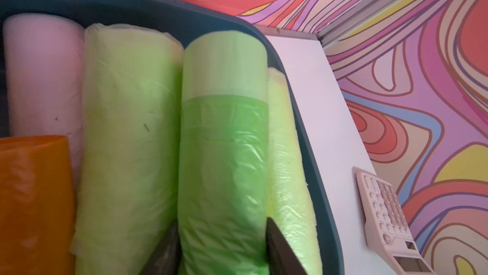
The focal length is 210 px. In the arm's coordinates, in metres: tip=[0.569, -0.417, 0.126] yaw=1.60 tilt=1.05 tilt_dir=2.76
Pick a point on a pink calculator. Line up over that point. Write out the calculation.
Pink calculator: at (390, 221)
Spot straight below the gripper: (219, 232)
Offset right in the picture ≈ 0.378 m
Offset up in the picture ≈ 0.005 m
Picture right, in the arm's axes = (cos(yaw), sin(yaw)) = (cos(1.60), sin(1.60)) = (-0.029, 1.000)
Picture up, in the arm's axes = (-sin(yaw), cos(yaw)) = (-1.000, -0.029)
Move = offset right × picture right + offset up × picture up = 0.378 × (-0.029, 1.000) + 0.005 × (-1.000, -0.029) = (-0.016, 0.378) m
Target = tip + move = (0.569, -0.417) + (-0.016, 0.378) = (0.553, -0.039) m
Length of the move = √((-0.016)² + 0.378²) = 0.378 m
Already lined up (within 0.02 m)? 0.378 ≥ 0.02, so no
